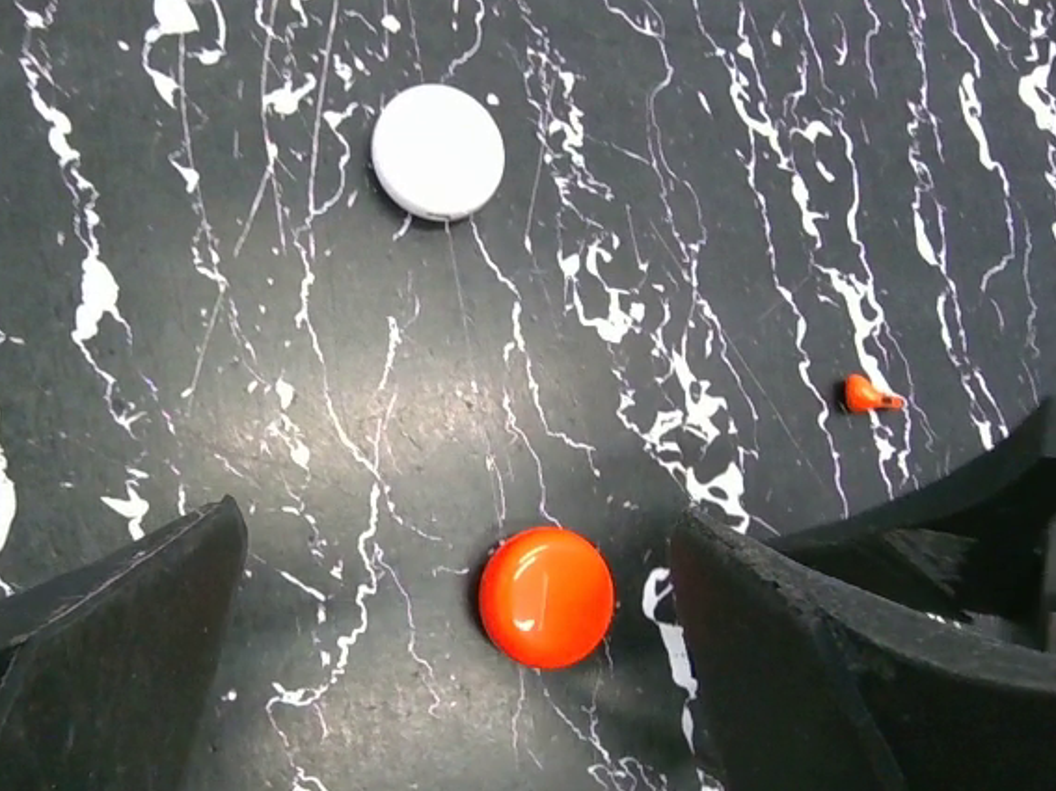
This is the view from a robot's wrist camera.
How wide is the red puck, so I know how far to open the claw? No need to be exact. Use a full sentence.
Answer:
Edge to edge, the red puck spans 5 cm.
